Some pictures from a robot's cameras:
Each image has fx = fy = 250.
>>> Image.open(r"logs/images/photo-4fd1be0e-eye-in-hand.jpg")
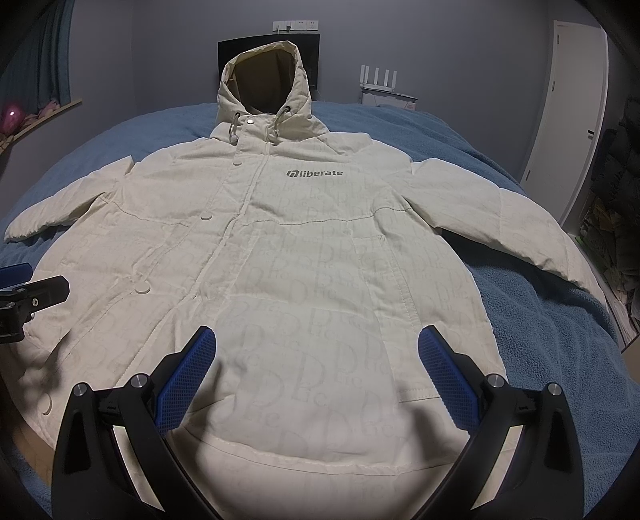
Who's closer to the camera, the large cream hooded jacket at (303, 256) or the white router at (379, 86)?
large cream hooded jacket
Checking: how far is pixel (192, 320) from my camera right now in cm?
15.1
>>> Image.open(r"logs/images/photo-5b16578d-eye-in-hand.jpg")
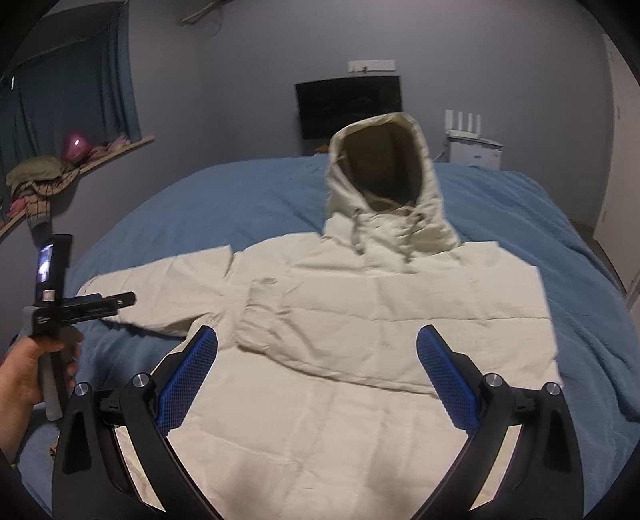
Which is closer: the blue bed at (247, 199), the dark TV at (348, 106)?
blue bed
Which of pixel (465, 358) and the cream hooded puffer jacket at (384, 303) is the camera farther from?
cream hooded puffer jacket at (384, 303)
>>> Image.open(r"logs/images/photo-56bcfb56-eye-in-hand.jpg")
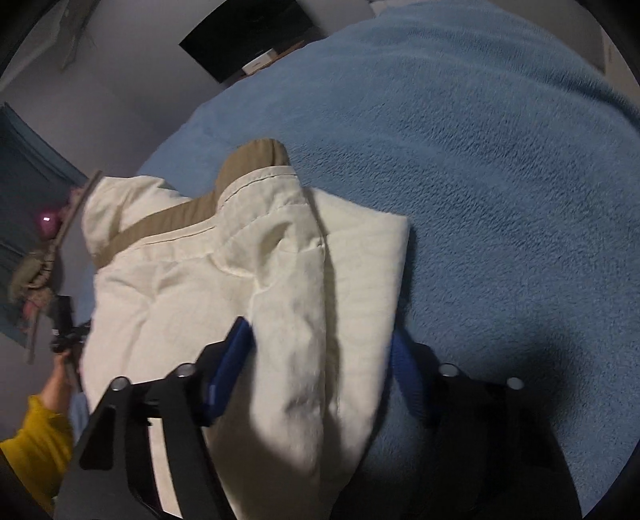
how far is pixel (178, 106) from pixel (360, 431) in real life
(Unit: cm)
222.3
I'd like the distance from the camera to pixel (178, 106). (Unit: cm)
145.2
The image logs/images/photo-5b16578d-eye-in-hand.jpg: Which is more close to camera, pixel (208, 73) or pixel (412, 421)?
pixel (412, 421)
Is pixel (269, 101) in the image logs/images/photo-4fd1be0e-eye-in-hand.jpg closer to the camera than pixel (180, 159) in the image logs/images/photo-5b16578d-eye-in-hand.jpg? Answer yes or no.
yes
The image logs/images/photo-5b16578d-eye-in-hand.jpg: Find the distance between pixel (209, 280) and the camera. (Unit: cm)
39.7
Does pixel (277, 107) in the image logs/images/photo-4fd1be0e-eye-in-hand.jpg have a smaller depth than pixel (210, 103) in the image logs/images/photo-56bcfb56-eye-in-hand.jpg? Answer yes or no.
yes
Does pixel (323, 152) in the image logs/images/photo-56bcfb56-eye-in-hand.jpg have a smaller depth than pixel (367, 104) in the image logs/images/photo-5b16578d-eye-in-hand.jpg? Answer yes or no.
yes
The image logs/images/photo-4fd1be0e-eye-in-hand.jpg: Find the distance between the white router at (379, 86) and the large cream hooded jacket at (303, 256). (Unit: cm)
166.8
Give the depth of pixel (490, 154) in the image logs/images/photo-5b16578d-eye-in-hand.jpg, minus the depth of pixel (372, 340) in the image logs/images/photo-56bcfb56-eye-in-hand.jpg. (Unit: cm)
107.2
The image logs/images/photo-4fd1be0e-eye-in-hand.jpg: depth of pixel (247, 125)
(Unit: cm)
40.1
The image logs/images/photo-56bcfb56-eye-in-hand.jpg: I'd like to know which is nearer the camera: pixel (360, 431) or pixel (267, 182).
pixel (360, 431)
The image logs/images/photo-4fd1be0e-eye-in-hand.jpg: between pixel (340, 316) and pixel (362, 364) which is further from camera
pixel (340, 316)
